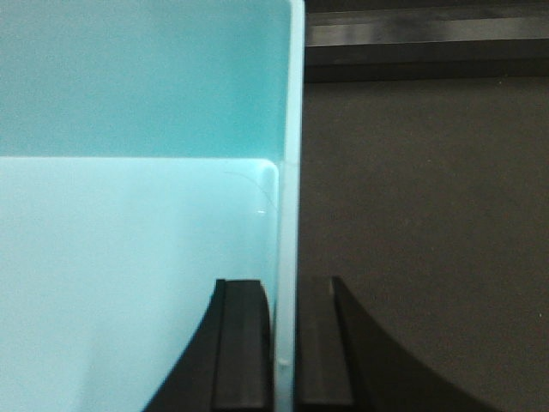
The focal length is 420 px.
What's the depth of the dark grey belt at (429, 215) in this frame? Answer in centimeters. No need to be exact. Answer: Depth: 61 cm.
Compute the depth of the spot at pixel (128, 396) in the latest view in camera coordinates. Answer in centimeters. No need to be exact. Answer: Maybe 20 cm.
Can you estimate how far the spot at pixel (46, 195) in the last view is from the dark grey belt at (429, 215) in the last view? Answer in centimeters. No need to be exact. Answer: Roughly 51 cm in a straight line.
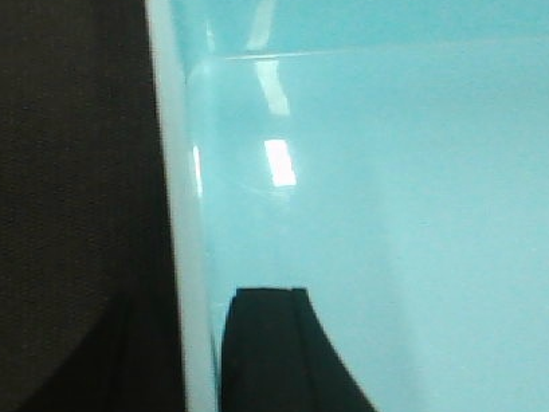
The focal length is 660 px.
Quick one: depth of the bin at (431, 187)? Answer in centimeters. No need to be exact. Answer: About 22 cm from the camera.
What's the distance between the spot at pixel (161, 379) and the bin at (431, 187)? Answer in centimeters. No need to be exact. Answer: Best guess: 15 cm.
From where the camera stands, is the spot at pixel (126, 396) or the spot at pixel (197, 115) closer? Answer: The spot at pixel (126, 396) is closer to the camera.
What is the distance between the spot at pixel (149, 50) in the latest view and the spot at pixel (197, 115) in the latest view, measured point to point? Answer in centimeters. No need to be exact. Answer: ~3 cm
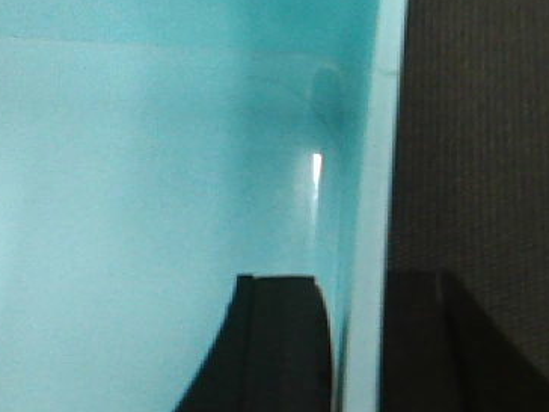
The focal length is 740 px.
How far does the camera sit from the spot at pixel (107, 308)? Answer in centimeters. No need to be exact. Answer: Close to 21 cm.
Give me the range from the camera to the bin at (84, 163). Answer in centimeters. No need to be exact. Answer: The depth is 21 cm.
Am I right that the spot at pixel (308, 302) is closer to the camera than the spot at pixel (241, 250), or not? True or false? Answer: true
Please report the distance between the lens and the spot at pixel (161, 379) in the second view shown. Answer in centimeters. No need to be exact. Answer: 8 cm from the camera.
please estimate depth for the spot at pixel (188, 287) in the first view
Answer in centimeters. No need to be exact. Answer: It's 22 cm away.
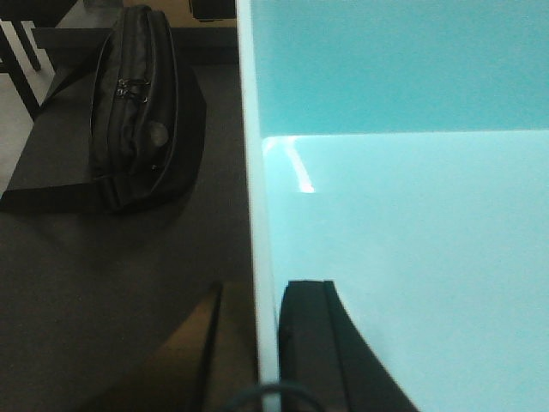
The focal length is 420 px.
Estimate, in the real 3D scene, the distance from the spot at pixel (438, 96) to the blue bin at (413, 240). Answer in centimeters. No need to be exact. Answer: They're about 8 cm apart.
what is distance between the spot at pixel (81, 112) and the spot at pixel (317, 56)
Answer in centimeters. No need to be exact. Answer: Close to 67 cm.
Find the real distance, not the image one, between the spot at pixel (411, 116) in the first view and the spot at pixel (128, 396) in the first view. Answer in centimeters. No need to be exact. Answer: Looks like 67 cm.
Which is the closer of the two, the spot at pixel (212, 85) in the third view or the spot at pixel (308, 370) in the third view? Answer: The spot at pixel (308, 370) in the third view is the nearer one.
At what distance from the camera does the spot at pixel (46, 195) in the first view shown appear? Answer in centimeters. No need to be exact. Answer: Around 22 cm.
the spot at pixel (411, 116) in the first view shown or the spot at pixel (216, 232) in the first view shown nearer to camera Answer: It looks like the spot at pixel (216, 232) in the first view shown is nearer.
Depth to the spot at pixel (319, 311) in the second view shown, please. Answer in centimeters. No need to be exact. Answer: Somewhere near 21 cm.
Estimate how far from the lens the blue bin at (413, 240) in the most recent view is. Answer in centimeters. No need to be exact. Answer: That's 21 cm.
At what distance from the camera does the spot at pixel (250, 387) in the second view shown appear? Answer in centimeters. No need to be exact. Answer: I'd say 9 cm.
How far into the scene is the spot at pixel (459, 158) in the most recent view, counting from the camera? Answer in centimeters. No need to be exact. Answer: Close to 23 cm.
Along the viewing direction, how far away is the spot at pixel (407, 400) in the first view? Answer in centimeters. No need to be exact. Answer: About 7 cm.
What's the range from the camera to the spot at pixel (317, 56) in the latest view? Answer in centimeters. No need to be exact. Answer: Close to 21 cm.
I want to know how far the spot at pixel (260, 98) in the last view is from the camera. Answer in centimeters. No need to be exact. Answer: The camera is 22 cm from the spot at pixel (260, 98) in the last view.
